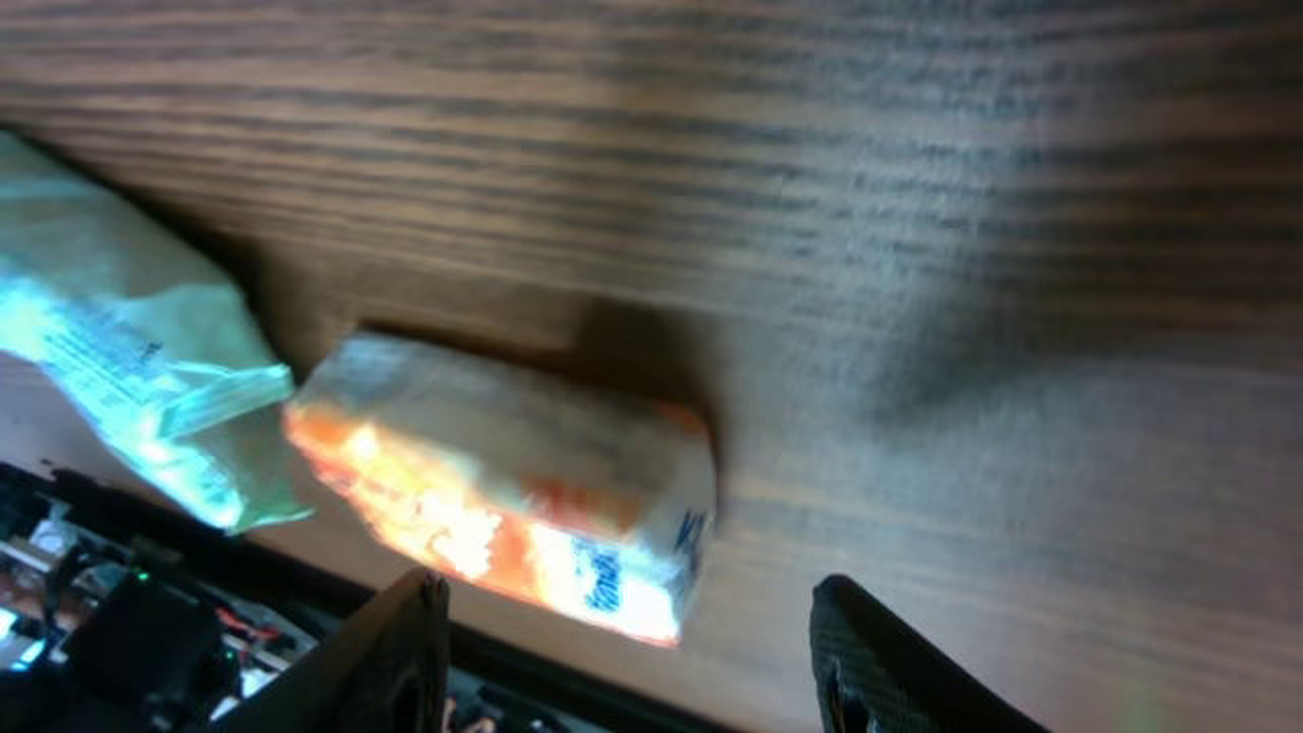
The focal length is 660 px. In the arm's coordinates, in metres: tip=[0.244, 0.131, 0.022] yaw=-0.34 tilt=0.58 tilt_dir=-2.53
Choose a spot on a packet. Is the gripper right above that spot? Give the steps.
Packet: pixel (526, 479)
Going straight down, the gripper lands at: (669, 541)
Error right in the picture ≈ -0.023 m
Error up in the picture ≈ 0.006 m
Picture right, in the arm's axes = (cos(yaw), sin(yaw)) = (cos(-0.34), sin(-0.34)) = (0.943, -0.333)
Picture up, in the arm's axes = (-sin(yaw), cos(yaw)) = (0.333, 0.943)
Move = error right × picture right + error up × picture up = -0.023 × (0.943, -0.333) + 0.006 × (0.333, 0.943) = (-0.020, 0.013) m
Target = tip + move = (0.244, 0.131) + (-0.020, 0.013) = (0.224, 0.144) m
Distance to move = √((-0.020)² + 0.013²) = 0.024 m
Lined up (within 0.02 m)? 0.024 ≥ 0.02, so no
